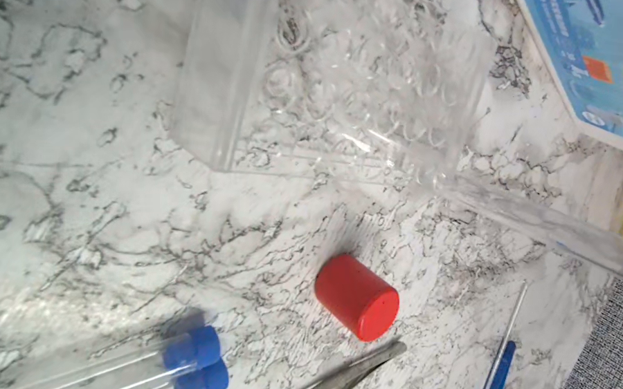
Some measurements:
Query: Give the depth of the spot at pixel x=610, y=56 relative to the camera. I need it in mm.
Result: 242 millimeters
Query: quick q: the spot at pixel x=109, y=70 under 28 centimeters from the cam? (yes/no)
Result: yes
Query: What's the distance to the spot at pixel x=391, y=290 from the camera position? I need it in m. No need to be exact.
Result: 0.23 meters
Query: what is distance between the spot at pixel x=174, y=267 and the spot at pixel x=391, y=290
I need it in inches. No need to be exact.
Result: 4 inches
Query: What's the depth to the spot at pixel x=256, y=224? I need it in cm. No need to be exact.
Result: 21 centimeters
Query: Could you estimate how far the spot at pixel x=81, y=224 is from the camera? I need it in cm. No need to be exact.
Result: 17 centimeters
